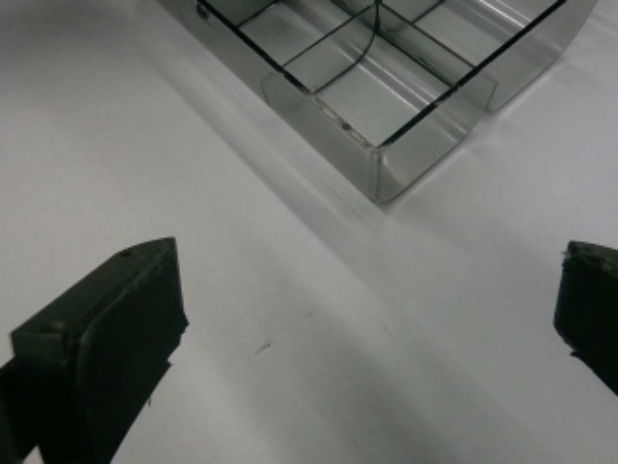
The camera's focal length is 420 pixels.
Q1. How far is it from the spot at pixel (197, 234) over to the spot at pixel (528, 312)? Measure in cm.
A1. 12.2 cm

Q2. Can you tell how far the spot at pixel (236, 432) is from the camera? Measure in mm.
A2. 134 mm

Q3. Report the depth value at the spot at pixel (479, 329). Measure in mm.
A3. 137 mm

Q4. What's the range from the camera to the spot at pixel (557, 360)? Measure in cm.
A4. 13.1 cm

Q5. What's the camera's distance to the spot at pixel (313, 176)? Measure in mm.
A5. 168 mm

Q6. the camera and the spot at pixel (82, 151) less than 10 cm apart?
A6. No

